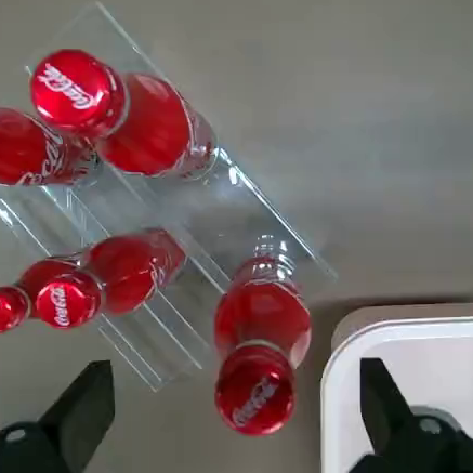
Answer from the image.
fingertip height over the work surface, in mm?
318 millimetres
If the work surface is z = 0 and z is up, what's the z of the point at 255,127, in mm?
0 millimetres
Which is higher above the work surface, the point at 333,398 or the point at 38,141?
The point at 38,141
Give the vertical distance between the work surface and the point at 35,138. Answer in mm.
197 millimetres
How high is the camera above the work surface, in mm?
470 millimetres
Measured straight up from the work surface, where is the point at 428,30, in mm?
0 millimetres
